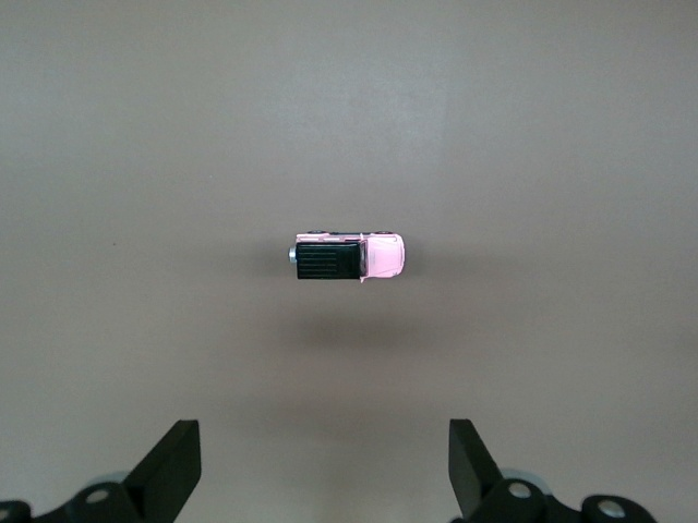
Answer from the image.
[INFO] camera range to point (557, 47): 45 centimeters
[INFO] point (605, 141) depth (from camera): 47 centimeters
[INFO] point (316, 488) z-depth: 59 centimeters
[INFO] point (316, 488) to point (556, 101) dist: 58 centimeters
